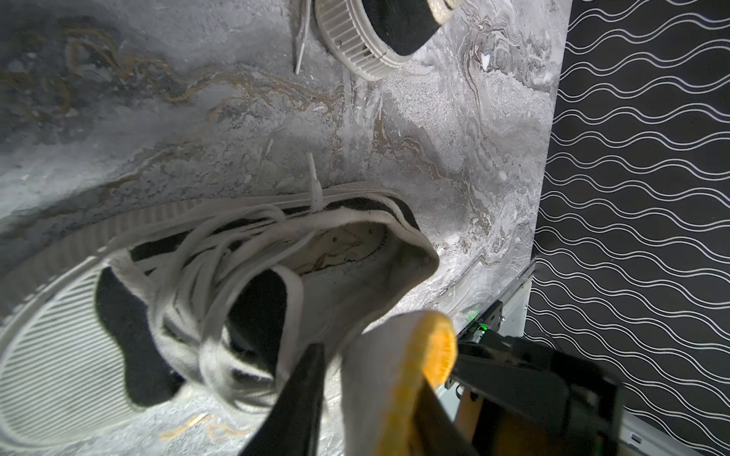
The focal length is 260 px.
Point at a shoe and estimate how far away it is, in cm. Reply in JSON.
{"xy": [194, 292], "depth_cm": 9.7}
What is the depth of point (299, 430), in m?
0.063
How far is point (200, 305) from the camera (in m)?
0.094
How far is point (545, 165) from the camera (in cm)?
52.7
